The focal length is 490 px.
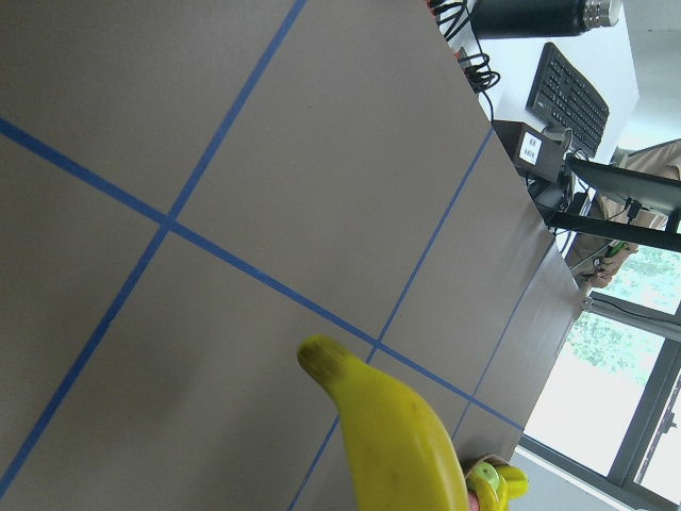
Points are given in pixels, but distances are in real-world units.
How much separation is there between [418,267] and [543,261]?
0.469 meters

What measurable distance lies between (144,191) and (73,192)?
0.187ft

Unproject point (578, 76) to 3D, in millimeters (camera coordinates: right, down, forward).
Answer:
(563, -430, 1167)

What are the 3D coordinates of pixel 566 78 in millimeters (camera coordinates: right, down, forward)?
(517, -410, 1128)

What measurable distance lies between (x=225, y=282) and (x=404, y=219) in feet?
0.966

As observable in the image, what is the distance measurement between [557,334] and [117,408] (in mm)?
1133

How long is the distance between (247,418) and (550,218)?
92.0cm

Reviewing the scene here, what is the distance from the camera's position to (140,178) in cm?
43.0

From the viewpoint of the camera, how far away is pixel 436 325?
2.787 ft

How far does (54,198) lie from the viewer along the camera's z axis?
1.271ft

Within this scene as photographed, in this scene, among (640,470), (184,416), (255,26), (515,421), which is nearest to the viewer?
(255,26)

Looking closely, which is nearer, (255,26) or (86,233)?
(86,233)

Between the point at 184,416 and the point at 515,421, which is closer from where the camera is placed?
the point at 184,416

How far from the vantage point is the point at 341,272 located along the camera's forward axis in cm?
64.3

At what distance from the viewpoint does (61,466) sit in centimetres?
45.1

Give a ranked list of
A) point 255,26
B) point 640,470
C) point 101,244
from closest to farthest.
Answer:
point 101,244 → point 255,26 → point 640,470

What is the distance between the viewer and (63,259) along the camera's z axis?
40.4cm

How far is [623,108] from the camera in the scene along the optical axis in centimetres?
145.8

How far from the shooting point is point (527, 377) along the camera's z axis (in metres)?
1.230

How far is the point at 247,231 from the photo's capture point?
0.523 m

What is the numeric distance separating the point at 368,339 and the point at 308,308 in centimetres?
14.6

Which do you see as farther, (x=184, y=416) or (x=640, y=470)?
(x=640, y=470)

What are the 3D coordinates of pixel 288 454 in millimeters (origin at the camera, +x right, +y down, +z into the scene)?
(-70, 267, 671)
